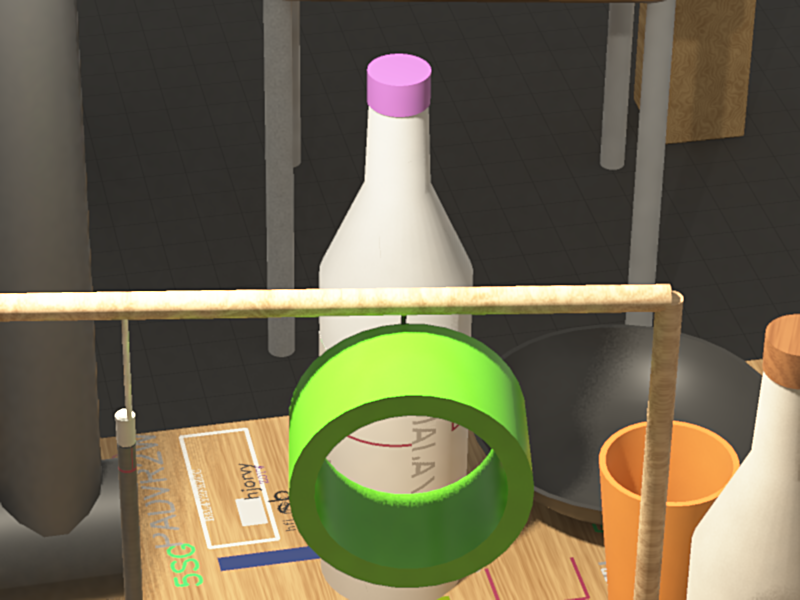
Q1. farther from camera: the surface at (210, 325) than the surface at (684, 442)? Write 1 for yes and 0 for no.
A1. 1

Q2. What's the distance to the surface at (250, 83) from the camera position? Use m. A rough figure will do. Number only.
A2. 3.7

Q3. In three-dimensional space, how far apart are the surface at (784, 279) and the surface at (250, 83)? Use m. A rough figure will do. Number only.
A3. 0.7

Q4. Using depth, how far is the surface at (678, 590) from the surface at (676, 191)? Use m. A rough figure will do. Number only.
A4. 2.0

